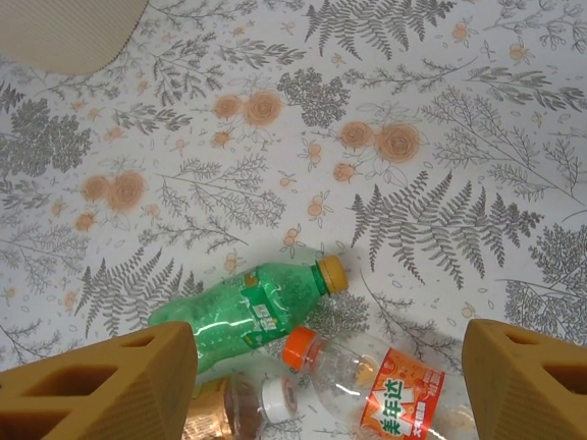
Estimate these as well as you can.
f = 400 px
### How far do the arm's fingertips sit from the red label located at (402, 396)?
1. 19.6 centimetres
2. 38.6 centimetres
1

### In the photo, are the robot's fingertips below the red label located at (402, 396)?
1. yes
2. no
2

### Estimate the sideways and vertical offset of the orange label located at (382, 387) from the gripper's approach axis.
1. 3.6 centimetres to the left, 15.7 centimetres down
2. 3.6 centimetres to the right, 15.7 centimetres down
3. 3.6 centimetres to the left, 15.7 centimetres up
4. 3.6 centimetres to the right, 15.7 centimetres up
2

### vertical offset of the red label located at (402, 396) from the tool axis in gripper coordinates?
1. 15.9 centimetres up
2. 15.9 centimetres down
2

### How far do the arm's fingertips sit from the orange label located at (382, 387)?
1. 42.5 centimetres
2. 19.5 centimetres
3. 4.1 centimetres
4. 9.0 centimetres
2

